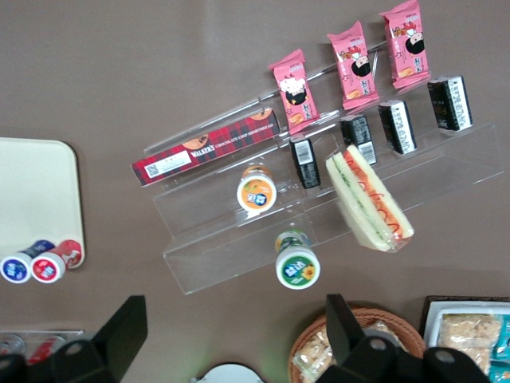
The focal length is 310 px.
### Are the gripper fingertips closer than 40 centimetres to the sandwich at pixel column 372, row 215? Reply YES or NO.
YES

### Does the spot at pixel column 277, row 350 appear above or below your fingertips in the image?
below

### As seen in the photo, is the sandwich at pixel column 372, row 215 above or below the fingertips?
above

